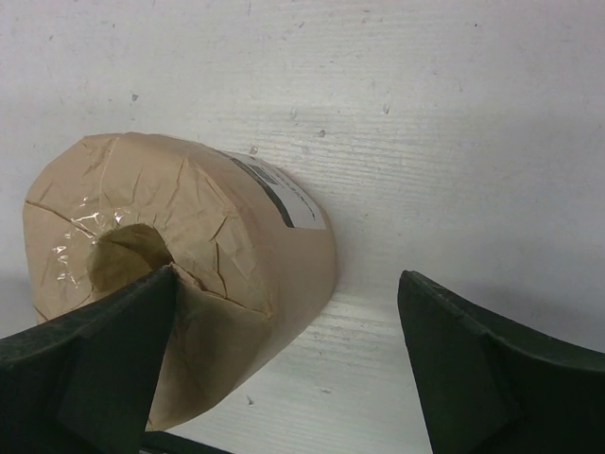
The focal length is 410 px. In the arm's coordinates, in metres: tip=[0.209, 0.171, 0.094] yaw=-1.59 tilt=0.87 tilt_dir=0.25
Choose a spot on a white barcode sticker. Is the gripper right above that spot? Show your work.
White barcode sticker: pixel (299, 210)
Where the gripper would land: (286, 276)
Error right in the image ≈ -0.006 m (measured parallel to the ground, though from here the point appears right of the landing spot)
Error up in the image ≈ 0.024 m
Image right, in the arm's axes = (cos(yaw), sin(yaw)) = (cos(-1.59), sin(-1.59)) = (-0.019, -1.000)
Image up, in the arm's axes = (-sin(yaw), cos(yaw)) = (1.000, -0.019)
Move = error right × image right + error up × image up = -0.006 × (-0.019, -1.000) + 0.024 × (1.000, -0.019) = (0.024, 0.006) m
New position = tip + move = (0.209, 0.171) + (0.024, 0.006) = (0.233, 0.177) m
Distance to move = √(0.024² + 0.006²) = 0.025 m
Lined up (within 0.02 m)? 0.025 ≥ 0.02, so no
